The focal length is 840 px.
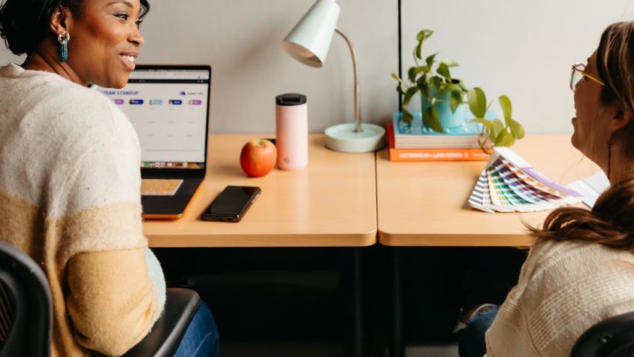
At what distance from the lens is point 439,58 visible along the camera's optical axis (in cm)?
212

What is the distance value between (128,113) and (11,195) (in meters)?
0.83

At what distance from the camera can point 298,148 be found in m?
1.85

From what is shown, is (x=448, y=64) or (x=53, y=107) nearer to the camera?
(x=53, y=107)

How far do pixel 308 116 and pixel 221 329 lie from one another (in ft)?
2.00

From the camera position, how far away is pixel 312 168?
73.6 inches

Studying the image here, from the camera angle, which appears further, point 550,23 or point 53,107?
point 550,23

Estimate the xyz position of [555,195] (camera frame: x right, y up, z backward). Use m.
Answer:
(0.46, -0.03, -1.60)

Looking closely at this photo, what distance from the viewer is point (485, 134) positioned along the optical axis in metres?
1.92

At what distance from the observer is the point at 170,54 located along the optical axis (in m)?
2.16

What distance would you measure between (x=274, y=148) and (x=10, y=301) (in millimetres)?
924

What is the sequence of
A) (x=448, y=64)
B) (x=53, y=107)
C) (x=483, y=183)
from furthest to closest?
1. (x=448, y=64)
2. (x=483, y=183)
3. (x=53, y=107)

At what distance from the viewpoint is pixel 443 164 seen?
1870 millimetres

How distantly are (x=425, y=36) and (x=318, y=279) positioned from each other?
747 millimetres

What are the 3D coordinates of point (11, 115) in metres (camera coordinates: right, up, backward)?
(-0.37, 0.08, -1.04)

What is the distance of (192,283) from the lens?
232cm

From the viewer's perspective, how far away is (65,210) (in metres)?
1.00

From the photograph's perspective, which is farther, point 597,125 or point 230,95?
point 230,95

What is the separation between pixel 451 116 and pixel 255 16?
1.87ft

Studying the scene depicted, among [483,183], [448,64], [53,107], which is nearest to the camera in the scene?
[53,107]

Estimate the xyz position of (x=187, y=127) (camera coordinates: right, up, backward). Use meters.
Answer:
(-0.28, 0.11, -1.82)

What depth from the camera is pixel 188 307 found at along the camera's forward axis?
120 centimetres

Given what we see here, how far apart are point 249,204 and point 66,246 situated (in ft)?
2.06
